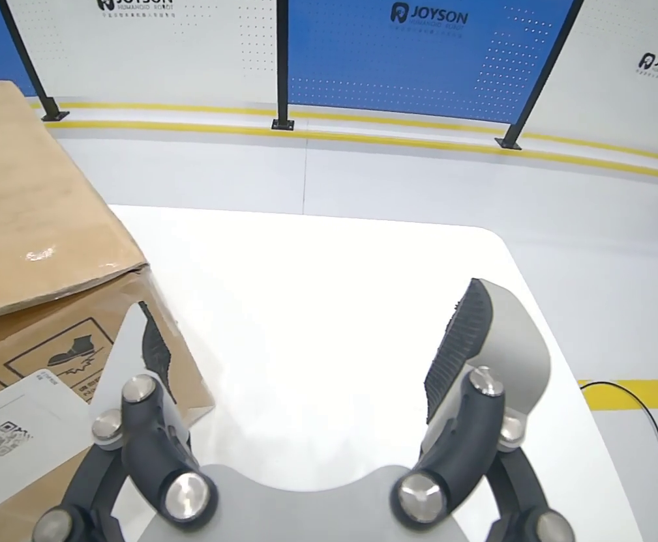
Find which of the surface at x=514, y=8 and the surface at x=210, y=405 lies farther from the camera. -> the surface at x=514, y=8
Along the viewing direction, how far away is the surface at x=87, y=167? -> 5.0 ft
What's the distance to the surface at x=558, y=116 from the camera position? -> 6.6 ft
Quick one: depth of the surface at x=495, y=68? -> 5.9 ft
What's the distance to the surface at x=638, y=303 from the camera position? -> 4.0 ft
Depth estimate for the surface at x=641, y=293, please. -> 4.2 ft
